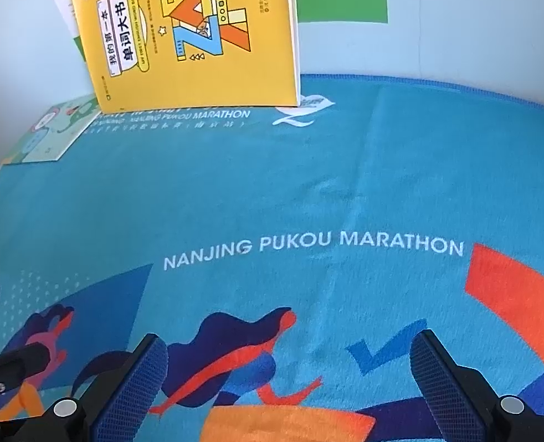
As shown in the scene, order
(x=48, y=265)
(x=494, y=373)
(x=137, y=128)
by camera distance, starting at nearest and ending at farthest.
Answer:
(x=494, y=373) < (x=48, y=265) < (x=137, y=128)

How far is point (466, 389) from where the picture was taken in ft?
0.229

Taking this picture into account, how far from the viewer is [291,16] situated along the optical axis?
0.955 ft

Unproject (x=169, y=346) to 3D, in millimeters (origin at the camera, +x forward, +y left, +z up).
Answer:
(205, 68, -81)

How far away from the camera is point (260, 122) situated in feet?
1.130

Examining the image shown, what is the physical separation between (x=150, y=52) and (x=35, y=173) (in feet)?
0.828

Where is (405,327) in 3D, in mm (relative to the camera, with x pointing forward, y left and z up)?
(180, -77, -61)

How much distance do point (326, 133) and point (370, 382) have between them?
0.222 meters

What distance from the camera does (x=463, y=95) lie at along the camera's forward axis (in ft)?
1.021

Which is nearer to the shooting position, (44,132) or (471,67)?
(471,67)

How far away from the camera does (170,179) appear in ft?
1.040

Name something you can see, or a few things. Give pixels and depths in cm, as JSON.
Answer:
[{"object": "yellow word book", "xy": [194, 31], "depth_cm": 33.7}]

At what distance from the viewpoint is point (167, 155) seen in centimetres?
34.5

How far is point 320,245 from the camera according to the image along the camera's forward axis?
9.06 inches

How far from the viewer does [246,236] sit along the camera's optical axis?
0.250 metres

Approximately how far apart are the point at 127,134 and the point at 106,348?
0.935 feet

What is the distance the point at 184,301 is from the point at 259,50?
0.256 m

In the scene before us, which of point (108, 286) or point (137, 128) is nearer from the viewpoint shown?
point (108, 286)
